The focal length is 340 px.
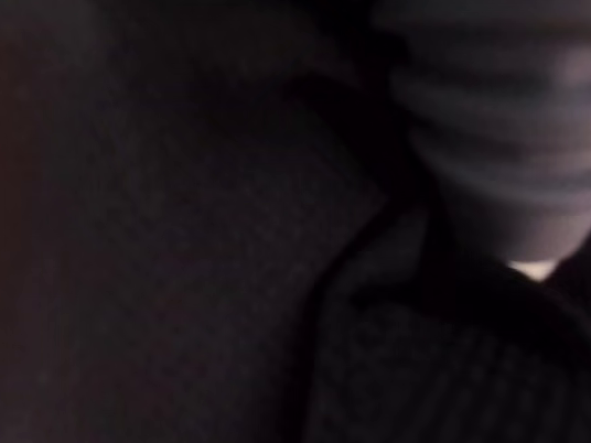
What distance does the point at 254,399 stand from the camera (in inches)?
2.96

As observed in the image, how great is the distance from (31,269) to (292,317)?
0.071 meters

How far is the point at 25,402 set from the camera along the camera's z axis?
89 mm

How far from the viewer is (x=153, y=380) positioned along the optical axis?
85mm

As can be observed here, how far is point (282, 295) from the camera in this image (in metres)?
0.088

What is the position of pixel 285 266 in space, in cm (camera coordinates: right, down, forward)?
(-0.3, 1.2, 9.1)

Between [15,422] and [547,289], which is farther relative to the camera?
[15,422]

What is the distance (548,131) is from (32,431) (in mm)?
134

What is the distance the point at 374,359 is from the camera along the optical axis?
0.196 feet

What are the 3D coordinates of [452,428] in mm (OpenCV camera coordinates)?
(24, 31, 48)

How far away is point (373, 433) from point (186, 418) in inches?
2.02

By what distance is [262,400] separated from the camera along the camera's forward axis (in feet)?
0.243

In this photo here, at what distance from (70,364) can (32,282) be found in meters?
0.024

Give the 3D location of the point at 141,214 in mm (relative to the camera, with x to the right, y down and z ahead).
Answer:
(-41, -2, 98)

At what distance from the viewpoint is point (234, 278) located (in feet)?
0.300

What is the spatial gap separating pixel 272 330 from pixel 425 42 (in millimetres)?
68

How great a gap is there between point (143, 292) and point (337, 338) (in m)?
0.054

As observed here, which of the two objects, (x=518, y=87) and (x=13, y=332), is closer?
(x=518, y=87)

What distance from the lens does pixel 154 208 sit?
98 mm

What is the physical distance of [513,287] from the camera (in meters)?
0.060
